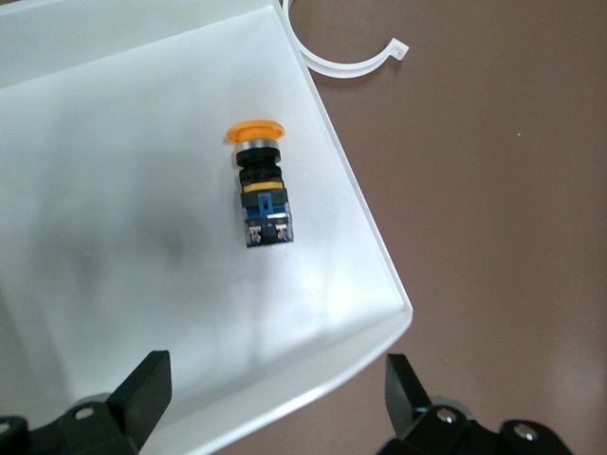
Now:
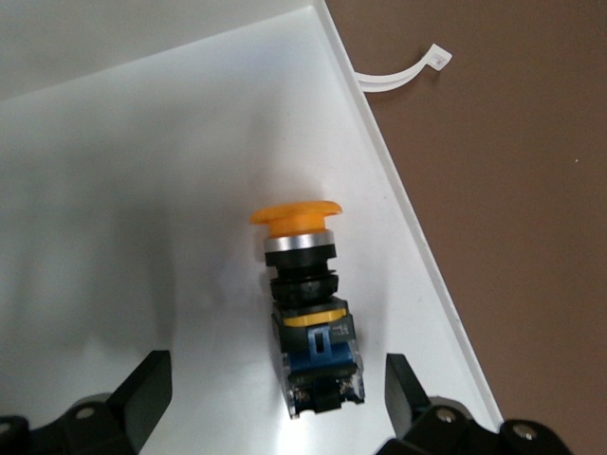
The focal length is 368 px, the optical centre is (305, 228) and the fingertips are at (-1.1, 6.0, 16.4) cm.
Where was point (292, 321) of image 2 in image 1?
[248, 187]
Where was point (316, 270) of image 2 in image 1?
[264, 163]
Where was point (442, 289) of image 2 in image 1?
[358, 192]
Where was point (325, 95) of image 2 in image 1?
[280, 64]
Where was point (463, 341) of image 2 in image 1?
[371, 224]
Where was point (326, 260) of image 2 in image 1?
[271, 157]
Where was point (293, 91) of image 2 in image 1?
[259, 61]
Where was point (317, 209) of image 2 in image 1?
[267, 124]
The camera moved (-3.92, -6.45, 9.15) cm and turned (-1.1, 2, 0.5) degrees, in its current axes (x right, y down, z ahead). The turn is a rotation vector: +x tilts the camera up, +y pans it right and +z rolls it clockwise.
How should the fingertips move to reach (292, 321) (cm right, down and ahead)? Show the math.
Match in image 1: (248, 187)
Lens distortion: small
With the camera's turn undone = (248, 187) rotated by (1.1, -2, -0.5) degrees = (234, 180)
Shift in y = 180 - 321 = -141 px
Pixels from centre = 180 - 228 = -48 px
Depth = (focal length * move down - pixels from centre * move ahead) / shift = (368 * (-6.45) - (-48) * 9.15) / (-141) = (-2373.6 - (-439.2)) / (-141) = -1934.4 / (-141) = 13.7 cm
Right of the camera = (x - centre x) * depth / focal length = (292 - 305) * 13.7 / 368 = -0.5 cm
Down from the camera = (y - centre y) * depth / focal length = (321 - 228) * 13.7 / 368 = 3.5 cm
From the fingertips = (right, down, depth) - fingertips = (-0.5, 3.5, 13.7) - (-1.1, 6.0, 16.4) = (0.6, -2.5, -2.7) cm
Would closing now pinch that exact spot? no
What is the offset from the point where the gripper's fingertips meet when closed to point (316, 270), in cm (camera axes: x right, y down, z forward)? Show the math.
Match in image 1: (264, 163)
Lens distortion: small
With the camera's turn undone = (264, 163) rotated by (1.1, -2, -0.5) degrees = (250, 156)
Shift in y = 156 - 270 = -114 px
Pixels from centre = 156 - 228 = -72 px
Depth = (focal length * move down - pixels from centre * move ahead) / shift = (368 * (-6.45) - (-72) * 9.15) / (-114) = (-2373.6 - (-658.8)) / (-114) = -1714.8 / (-114) = 15.0 cm
Right of the camera = (x - centre x) * depth / focal length = (316 - 305) * 15.0 / 368 = 0.4 cm
Down from the camera = (y - centre y) * depth / focal length = (270 - 228) * 15.0 / 368 = 1.7 cm
From the fingertips = (right, down, depth) - fingertips = (0.4, 1.7, 15.0) - (-1.1, 6.0, 16.4) = (1.5, -4.3, -1.4) cm
Would closing now pinch that exact spot? no
